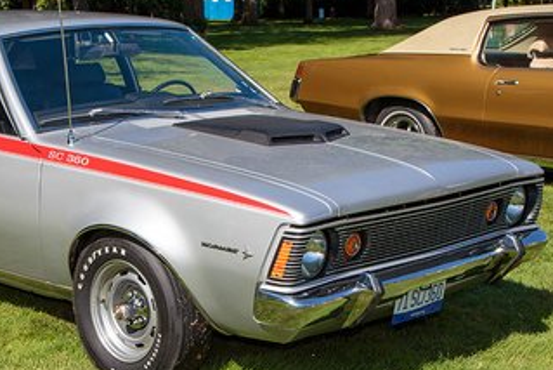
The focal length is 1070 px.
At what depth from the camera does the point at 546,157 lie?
8816 millimetres

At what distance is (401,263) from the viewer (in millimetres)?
4543

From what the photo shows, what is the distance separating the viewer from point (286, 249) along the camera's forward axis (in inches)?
159

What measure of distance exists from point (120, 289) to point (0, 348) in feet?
2.81

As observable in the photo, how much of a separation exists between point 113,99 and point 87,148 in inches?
28.1

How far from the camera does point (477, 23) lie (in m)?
9.56

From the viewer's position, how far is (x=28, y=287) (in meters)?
5.08

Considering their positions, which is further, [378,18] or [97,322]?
[378,18]

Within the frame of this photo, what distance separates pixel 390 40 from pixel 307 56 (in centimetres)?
621

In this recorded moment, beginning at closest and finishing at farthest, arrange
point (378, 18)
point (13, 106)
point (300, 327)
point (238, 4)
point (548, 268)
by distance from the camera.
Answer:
1. point (300, 327)
2. point (13, 106)
3. point (548, 268)
4. point (378, 18)
5. point (238, 4)

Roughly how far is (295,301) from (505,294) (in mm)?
2410

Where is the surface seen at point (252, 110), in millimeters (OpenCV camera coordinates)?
(-129, -393, 5682)

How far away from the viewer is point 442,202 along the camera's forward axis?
4.66 metres

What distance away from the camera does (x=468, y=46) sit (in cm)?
949

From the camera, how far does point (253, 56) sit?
26417 mm

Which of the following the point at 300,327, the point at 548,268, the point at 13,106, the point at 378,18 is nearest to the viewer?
the point at 300,327

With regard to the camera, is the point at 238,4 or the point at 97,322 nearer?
the point at 97,322

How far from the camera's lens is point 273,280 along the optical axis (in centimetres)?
409

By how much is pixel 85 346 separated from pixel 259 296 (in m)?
1.08

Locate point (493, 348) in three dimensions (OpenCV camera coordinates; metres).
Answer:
(1.05, 0.79, 5.24)

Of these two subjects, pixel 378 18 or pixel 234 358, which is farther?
pixel 378 18

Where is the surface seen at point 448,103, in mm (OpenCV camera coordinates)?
(1471, -698, 9375)

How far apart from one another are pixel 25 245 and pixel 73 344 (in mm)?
570
